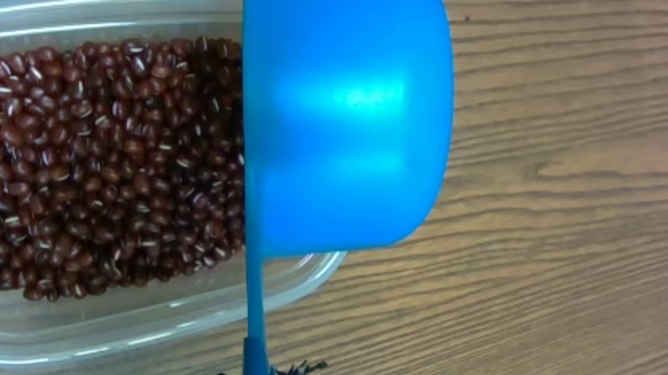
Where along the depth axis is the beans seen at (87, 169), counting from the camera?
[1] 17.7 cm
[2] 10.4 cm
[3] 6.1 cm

[1]

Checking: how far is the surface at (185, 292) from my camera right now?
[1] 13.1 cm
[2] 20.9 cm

[2]

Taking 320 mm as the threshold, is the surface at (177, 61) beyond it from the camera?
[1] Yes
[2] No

[2]

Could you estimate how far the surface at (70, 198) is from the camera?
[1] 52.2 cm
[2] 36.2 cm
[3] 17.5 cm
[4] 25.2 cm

[3]

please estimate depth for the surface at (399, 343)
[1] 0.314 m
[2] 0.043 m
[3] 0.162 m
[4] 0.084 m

[1]

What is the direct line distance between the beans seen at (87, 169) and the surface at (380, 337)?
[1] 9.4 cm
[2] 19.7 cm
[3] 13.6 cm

[2]

